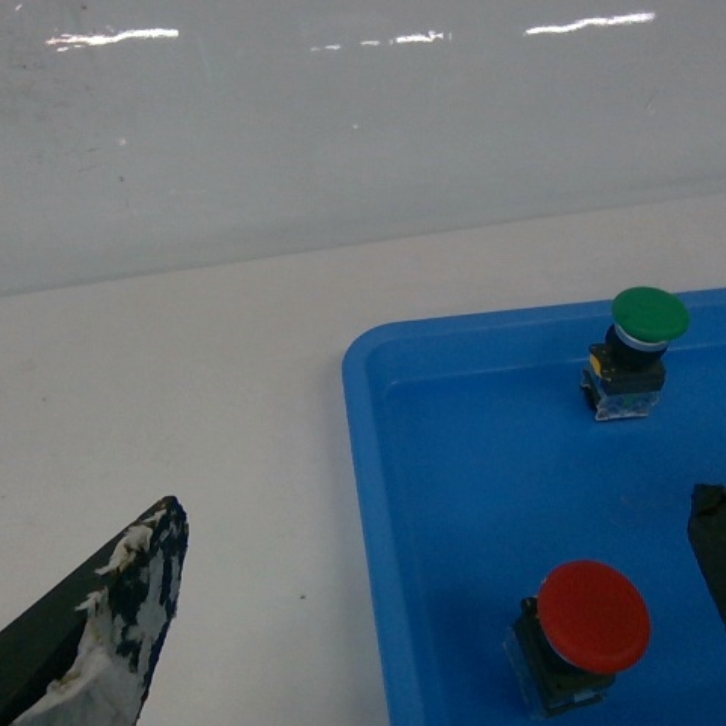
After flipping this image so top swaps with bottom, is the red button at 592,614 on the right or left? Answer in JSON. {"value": "right"}
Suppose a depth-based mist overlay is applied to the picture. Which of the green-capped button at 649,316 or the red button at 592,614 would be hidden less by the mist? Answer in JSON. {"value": "the red button"}
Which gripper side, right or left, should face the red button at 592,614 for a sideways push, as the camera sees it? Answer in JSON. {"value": "right"}
